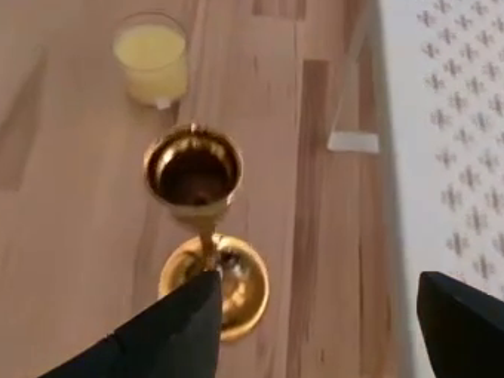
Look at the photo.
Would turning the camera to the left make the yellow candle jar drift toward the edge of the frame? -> no
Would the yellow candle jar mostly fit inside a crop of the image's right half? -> no
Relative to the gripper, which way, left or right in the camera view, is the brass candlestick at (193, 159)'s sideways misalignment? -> left
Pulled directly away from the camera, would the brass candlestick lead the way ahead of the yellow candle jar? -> no
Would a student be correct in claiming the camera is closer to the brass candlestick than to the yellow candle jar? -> yes
